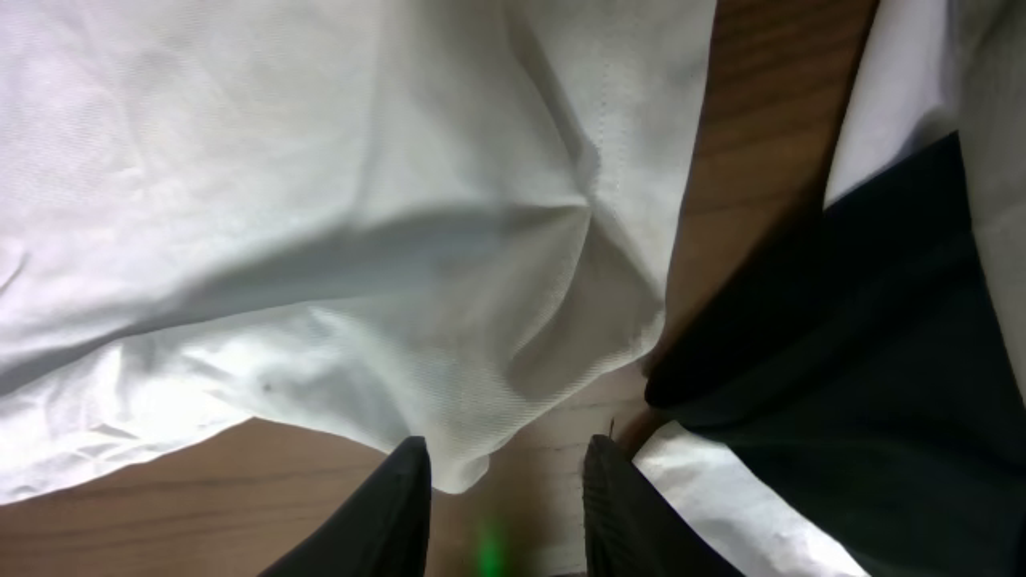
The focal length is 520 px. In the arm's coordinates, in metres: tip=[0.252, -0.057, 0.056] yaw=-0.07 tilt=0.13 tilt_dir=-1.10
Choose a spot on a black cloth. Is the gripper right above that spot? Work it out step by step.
Black cloth: pixel (848, 321)
Spot straight below the gripper: (494, 290)
Gap right in the image ≈ 0.093 m
Gap up in the image ≈ 0.001 m
Image right, in the arm's axes = (cos(yaw), sin(yaw)) = (cos(-0.07), sin(-0.07)) = (0.998, -0.070)
Image up, in the arm's axes = (-sin(yaw), cos(yaw)) = (0.070, 0.998)
Move = gap right × image right + gap up × image up = 0.093 × (0.998, -0.070) + 0.001 × (0.070, 0.998) = (0.093, -0.006) m
New position = tip + move = (0.252, -0.057) + (0.093, -0.006) = (0.345, -0.063) m
Length of the move = √(0.093² + (-0.006)²) = 0.093 m
Lined up (within 0.02 m)? 0.093 ≥ 0.02, so no
